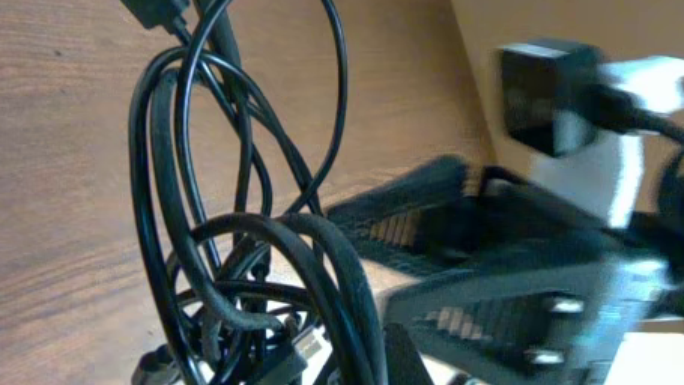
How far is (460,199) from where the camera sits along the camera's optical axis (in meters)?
0.230

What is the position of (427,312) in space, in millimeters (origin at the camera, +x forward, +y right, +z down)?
(157, 28, 38)

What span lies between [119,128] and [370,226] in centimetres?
29.0

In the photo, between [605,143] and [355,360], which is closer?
[355,360]

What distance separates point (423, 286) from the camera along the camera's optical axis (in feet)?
0.517

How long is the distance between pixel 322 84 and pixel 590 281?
50.7cm

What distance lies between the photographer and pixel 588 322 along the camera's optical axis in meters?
0.160

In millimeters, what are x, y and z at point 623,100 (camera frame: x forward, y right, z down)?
(168, 103, -34)

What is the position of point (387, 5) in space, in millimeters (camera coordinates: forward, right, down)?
(775, 74, -303)

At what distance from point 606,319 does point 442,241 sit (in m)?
0.085

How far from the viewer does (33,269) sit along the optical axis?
36.0cm

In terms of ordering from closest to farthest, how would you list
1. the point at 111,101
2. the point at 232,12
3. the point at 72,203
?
1. the point at 72,203
2. the point at 111,101
3. the point at 232,12

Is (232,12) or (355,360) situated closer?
(355,360)

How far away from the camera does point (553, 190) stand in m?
0.193

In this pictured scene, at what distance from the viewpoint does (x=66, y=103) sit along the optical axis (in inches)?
15.51

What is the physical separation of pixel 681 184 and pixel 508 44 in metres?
0.795

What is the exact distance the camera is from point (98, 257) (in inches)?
15.45

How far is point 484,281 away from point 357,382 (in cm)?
9.7

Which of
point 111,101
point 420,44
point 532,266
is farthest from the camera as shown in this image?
point 420,44

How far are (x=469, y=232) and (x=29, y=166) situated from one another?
31.8cm

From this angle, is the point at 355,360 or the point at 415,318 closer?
the point at 355,360

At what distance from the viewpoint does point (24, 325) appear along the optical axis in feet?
1.151

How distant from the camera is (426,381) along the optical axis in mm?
70
